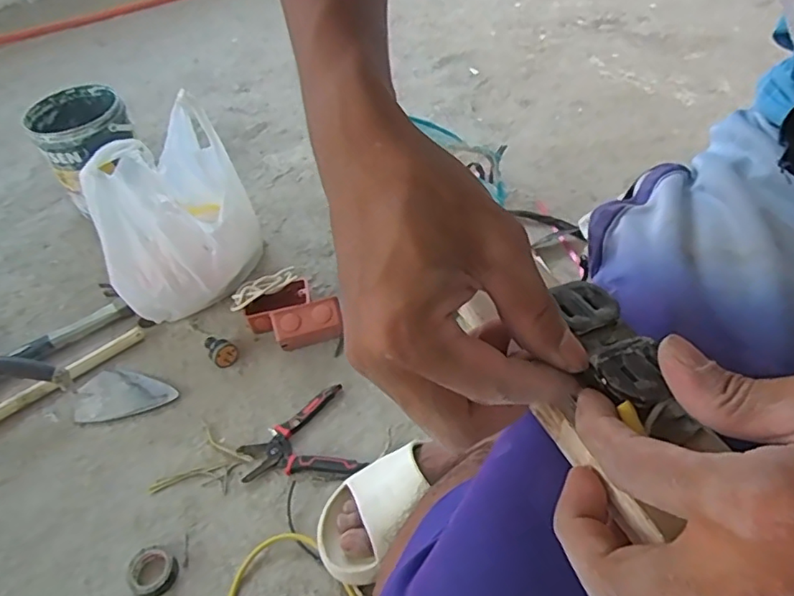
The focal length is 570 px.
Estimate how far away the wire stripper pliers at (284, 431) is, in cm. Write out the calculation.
Edges: (242, 481), (341, 385)
Physical size across the view ~ 18.3 cm
Apparent size = sqrt((341 - 242)**2 + (481 - 385)**2) = 138 px
Depth = focal length * physical size / apparent size = 570 * 18.3 / 138 = 75.6 cm
